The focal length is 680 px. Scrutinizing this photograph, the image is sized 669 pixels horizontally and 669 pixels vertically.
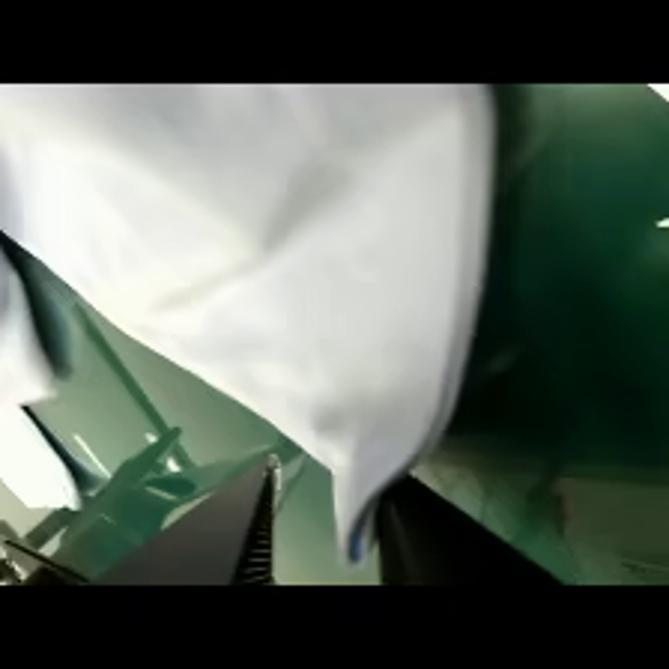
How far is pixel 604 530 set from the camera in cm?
13.8

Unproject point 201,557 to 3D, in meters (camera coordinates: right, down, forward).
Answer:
(-0.015, 0.030, 0.112)

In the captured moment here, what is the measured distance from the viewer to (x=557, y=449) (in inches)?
5.24

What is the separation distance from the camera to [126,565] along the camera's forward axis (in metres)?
0.110

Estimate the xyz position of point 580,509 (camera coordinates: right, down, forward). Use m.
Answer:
(0.059, 0.028, 0.139)

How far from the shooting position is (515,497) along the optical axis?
147 mm

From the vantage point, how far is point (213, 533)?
121 millimetres

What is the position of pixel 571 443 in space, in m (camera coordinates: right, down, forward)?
(0.053, 0.014, 0.130)

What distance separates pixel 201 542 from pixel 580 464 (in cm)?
7.3

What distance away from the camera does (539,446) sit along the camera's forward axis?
5.30 inches

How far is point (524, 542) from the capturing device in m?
0.154

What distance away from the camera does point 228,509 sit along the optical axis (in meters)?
0.133

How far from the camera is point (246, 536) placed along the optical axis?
0.406 ft

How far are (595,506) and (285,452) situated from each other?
8.9cm
